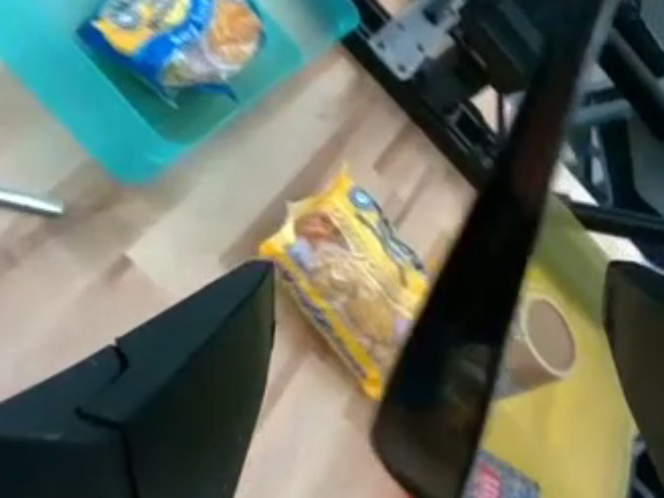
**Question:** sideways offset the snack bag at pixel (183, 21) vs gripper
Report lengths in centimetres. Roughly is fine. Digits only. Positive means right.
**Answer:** -15

